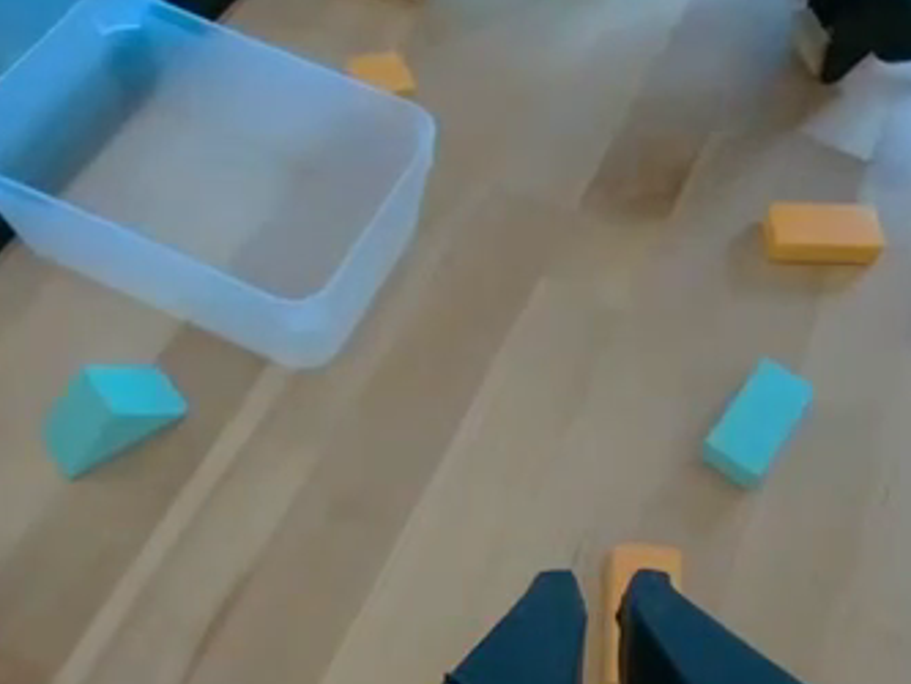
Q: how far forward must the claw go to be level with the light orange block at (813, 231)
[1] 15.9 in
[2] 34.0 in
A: 1
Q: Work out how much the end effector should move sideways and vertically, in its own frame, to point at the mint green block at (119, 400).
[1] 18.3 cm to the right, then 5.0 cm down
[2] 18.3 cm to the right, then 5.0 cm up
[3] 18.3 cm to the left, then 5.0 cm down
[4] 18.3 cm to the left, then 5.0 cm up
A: 3
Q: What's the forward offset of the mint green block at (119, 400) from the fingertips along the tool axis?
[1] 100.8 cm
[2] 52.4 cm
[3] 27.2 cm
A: 3
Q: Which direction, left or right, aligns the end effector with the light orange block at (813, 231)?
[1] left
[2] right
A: 2
